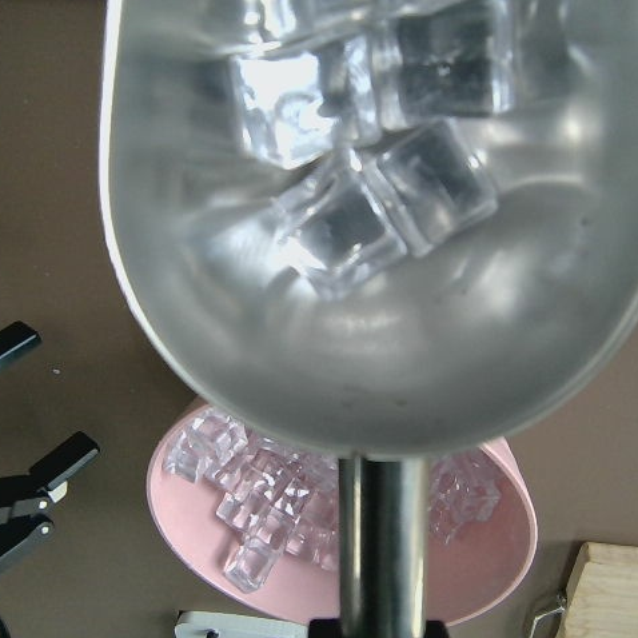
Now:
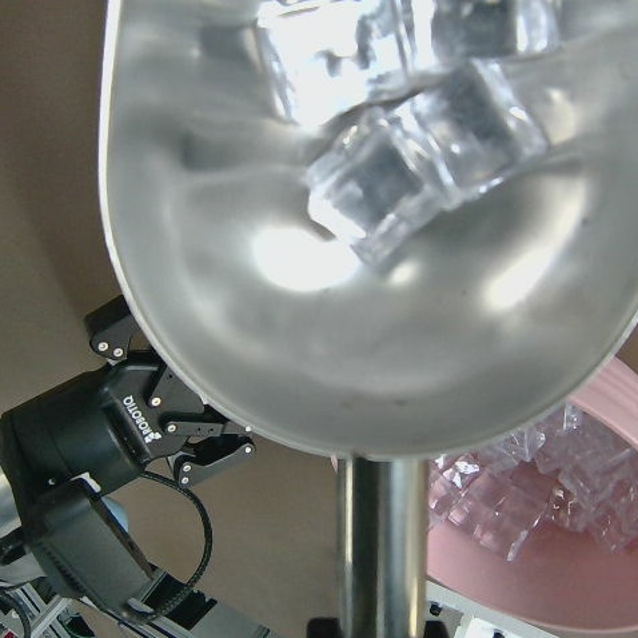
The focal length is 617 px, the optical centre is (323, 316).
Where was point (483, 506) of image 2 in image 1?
[319, 528]
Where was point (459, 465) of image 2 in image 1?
[288, 492]
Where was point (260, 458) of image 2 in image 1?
[57, 532]
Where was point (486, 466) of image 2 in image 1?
[316, 486]
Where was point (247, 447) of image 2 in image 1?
[44, 527]
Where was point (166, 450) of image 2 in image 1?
out of view
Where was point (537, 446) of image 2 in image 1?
hidden
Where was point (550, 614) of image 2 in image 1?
hidden
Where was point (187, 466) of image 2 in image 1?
out of view
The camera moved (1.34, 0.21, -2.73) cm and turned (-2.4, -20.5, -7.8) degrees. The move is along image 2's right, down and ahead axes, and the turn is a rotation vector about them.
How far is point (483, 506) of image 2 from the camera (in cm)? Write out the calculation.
Match in image 1: (319, 528)
Lens distortion: small
Corrected for the turn = (319, 528) rotated by (2.4, 20.5, 7.8) degrees = (517, 523)
Shift in x = 517 - 483 = 34 px
Pixels from centre = 517 - 323 = 194 px
Depth = (focal length * move right - pixels from centre * move ahead) / shift = (617 * 1.34 - 194 * (-2.73)) / 34 = (826.78 - (-529.62)) / 34 = 1356.4 / 34 = 39.9 cm
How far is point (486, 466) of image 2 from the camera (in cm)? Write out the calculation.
Match in image 1: (316, 486)
Lens distortion: small
Corrected for the turn = (316, 486) rotated by (2.4, 20.5, 7.8) degrees = (521, 480)
Shift in x = 521 - 486 = 35 px
Pixels from centre = 521 - 323 = 198 px
Depth = (focal length * move right - pixels from centre * move ahead) / shift = (617 * 1.34 - 198 * (-2.73)) / 35 = (826.78 - (-540.54)) / 35 = 1367.32 / 35 = 39.1 cm
